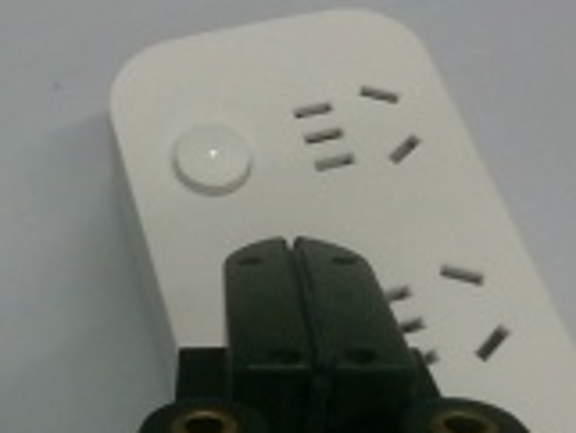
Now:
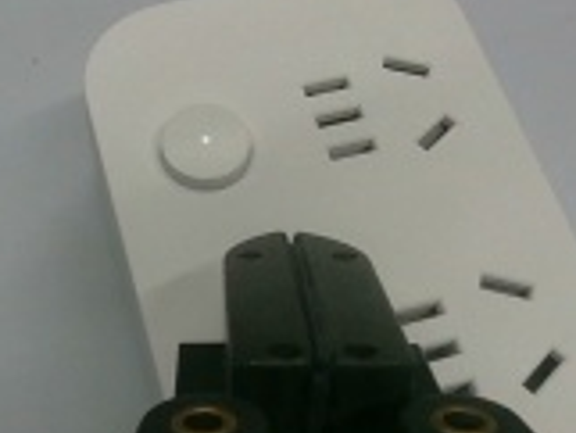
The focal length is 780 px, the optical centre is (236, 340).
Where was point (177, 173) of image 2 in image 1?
[189, 181]
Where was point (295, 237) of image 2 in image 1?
[294, 243]
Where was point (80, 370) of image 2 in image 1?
[101, 351]
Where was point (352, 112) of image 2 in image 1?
[335, 132]
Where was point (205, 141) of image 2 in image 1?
[213, 154]
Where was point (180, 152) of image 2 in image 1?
[192, 163]
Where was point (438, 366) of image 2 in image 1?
[406, 339]
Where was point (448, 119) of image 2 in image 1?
[415, 138]
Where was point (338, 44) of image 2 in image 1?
[323, 75]
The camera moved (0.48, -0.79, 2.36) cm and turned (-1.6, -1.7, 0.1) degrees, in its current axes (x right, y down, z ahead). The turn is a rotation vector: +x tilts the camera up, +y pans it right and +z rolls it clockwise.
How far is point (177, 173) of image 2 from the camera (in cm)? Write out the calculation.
In image 1: (189, 181)
Lens distortion: small
Without the rotation = (189, 181) rotated by (1.6, 1.7, -0.1) degrees = (212, 158)
Shift in x = 212 - 177 = 35 px
Pixels from centre = 212 - 236 = -24 px
Depth = (focal length * move right - pixels from centre * move ahead) / shift = (780 * 0.48 - (-24) * 2.36) / 35 = (374.4 - (-56.64)) / 35 = 431.04 / 35 = 12.3 cm
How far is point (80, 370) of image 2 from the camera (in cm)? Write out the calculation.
In image 1: (101, 351)
Lens distortion: small
Without the rotation = (101, 351) rotated by (1.6, 1.7, -0.1) degrees = (125, 329)
Shift in x = 125 - 80 = 45 px
Pixels from centre = 125 - 236 = -111 px
Depth = (focal length * move right - pixels from centre * move ahead) / shift = (780 * 0.48 - (-111) * 2.36) / 45 = (374.4 - (-261.96)) / 45 = 636.36 / 45 = 14.1 cm
